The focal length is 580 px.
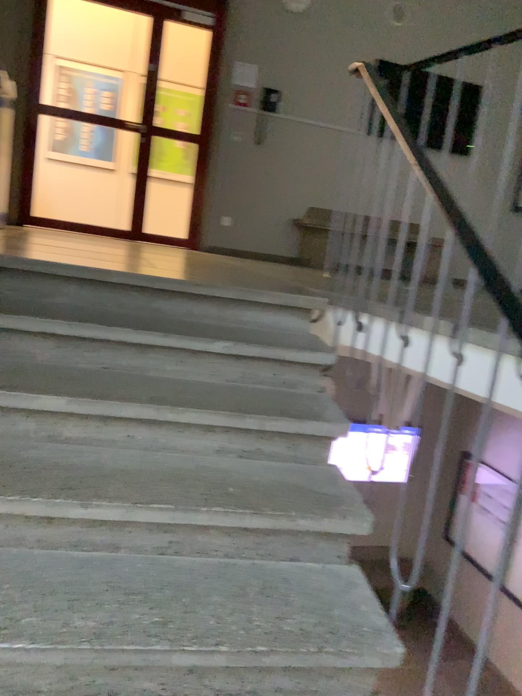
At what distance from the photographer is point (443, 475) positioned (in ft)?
4.09

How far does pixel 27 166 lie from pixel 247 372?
287cm

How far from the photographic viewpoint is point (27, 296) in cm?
212

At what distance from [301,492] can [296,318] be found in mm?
849

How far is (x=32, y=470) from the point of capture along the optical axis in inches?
60.5

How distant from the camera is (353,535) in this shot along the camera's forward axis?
1.51 metres

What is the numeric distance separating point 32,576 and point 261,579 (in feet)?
1.80

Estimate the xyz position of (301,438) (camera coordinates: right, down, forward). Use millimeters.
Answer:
(134, 312, 1857)

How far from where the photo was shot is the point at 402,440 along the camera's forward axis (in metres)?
1.58

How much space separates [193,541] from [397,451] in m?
0.59

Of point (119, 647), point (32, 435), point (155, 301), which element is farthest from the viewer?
point (155, 301)

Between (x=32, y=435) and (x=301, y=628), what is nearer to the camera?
(x=301, y=628)

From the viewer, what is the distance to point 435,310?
1.80 meters

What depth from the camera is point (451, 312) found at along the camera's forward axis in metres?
2.12

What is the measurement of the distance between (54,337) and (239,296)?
28.9 inches

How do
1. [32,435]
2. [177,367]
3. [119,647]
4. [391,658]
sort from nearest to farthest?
[119,647]
[391,658]
[32,435]
[177,367]

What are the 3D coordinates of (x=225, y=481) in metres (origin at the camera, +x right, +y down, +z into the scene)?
(-0.10, 0.40, 1.65)

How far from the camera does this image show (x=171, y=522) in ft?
4.89

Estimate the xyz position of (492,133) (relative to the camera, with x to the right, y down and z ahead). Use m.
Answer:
(0.77, -0.69, 1.93)

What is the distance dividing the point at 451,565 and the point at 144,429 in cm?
96

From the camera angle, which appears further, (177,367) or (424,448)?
(177,367)

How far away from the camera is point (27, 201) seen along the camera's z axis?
4.16m

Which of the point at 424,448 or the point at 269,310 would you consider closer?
the point at 424,448
